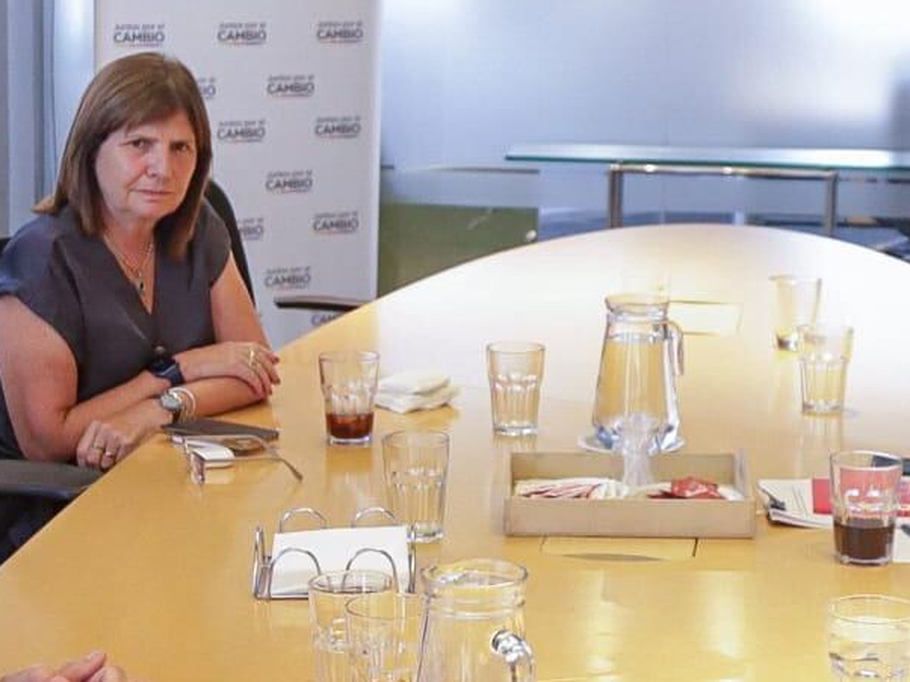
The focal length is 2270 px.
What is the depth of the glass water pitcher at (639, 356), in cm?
301.6
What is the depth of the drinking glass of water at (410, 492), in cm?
263.1
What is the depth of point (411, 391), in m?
3.453
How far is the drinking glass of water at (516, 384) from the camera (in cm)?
322.5
